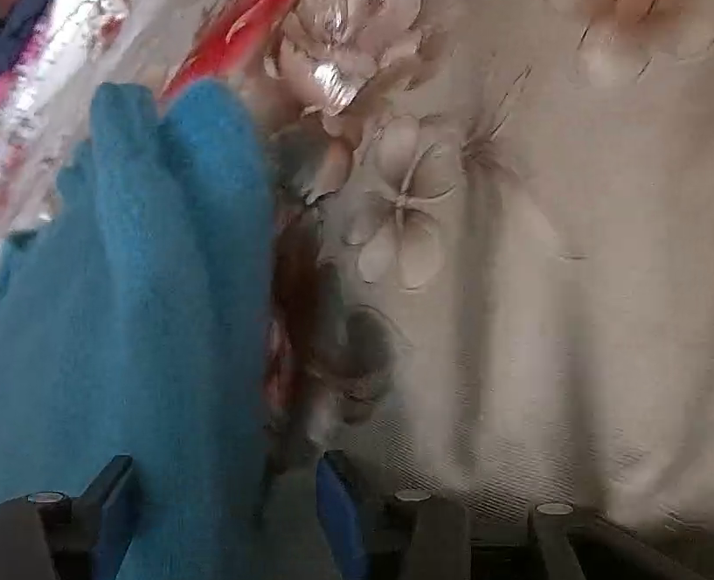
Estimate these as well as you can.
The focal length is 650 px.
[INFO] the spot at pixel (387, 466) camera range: 139mm.
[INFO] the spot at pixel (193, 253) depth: 146mm.
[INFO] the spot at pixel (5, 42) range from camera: 1029mm.
